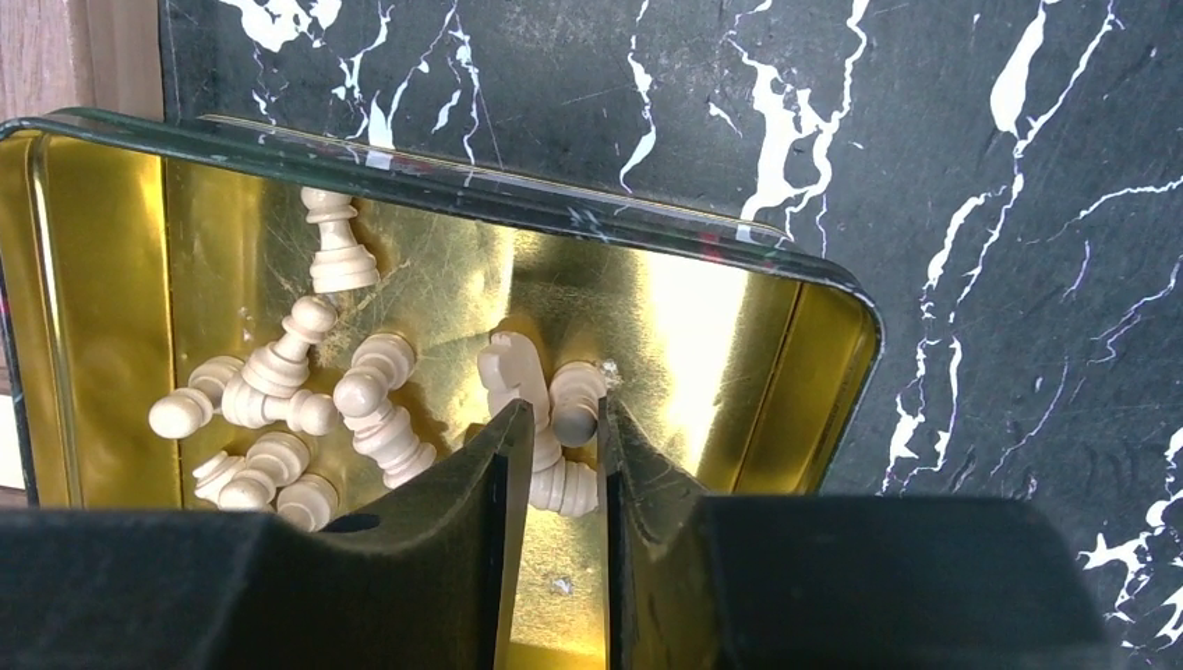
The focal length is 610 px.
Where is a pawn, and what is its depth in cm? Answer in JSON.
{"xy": [183, 411], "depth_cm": 15.0}
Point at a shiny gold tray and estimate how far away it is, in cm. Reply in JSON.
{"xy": [158, 243], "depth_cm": 15.5}
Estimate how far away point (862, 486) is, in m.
0.190
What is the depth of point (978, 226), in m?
0.161
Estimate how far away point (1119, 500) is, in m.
0.191
